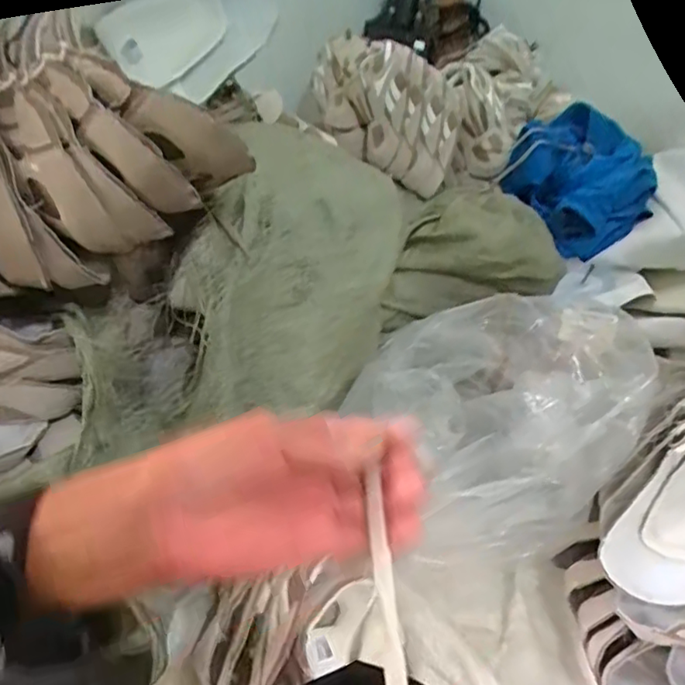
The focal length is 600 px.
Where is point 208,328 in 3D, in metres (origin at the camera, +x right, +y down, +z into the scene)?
(-0.125, -0.013, 0.554)

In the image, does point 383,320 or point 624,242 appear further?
point 624,242

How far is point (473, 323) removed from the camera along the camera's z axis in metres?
0.868

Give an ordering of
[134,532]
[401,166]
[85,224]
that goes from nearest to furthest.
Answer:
[134,532], [85,224], [401,166]

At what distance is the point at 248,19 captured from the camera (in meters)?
0.662

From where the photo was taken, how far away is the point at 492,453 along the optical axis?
681 millimetres

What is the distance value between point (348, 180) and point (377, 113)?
64.3 centimetres

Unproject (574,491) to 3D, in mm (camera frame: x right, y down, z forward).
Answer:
(260, 167, 670)

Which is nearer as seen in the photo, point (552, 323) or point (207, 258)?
point (207, 258)

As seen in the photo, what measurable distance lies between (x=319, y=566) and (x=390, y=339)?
409mm

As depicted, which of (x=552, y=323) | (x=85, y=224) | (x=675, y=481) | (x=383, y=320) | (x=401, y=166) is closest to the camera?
(x=85, y=224)

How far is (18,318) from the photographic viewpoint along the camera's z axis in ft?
1.975

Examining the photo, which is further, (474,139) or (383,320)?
(474,139)

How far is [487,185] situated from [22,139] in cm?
99.3

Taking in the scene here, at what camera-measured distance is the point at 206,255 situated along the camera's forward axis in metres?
0.562

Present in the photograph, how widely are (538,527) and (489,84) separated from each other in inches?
35.54

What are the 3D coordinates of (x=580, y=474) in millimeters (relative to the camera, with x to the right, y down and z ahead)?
(268, 149, 673)

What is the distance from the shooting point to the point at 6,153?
472 millimetres

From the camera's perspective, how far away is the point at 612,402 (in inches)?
26.91

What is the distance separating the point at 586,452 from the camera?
0.674 metres

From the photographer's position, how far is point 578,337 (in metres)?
0.842

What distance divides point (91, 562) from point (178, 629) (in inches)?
18.67

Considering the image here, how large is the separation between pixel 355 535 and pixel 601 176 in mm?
1208
